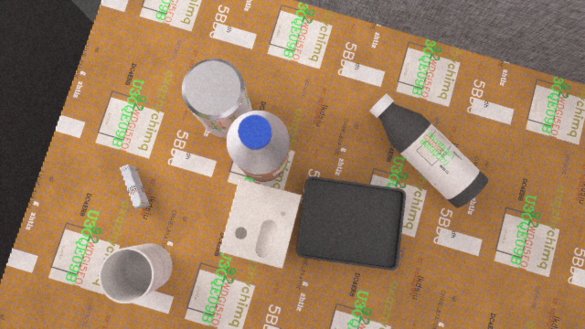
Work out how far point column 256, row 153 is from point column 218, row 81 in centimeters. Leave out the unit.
9.9

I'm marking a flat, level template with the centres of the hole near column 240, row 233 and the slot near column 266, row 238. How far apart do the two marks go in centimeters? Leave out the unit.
2.9

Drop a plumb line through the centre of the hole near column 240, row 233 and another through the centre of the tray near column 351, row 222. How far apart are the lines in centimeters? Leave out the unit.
13.2

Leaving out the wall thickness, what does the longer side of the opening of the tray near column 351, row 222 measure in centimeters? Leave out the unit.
12.2

